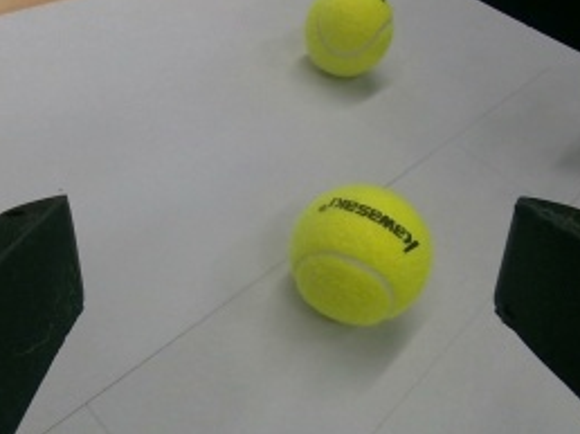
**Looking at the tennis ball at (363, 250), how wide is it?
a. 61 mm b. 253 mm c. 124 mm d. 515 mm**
a

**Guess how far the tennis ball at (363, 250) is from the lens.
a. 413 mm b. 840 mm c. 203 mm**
c

